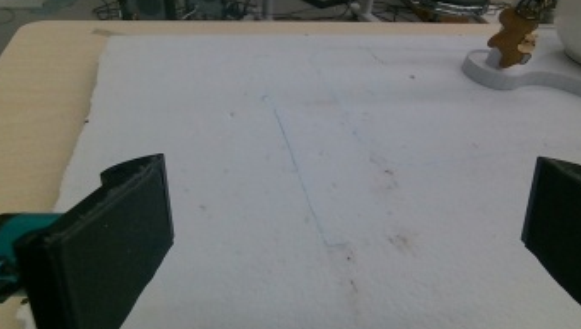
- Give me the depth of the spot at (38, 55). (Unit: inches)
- 13.9in
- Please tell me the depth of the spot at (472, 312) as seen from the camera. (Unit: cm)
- 17.9cm
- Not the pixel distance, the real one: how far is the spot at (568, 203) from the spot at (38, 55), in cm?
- 41.9cm
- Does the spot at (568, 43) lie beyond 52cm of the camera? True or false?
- false
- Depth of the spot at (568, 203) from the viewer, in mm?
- 75mm
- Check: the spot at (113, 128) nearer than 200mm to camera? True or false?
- false
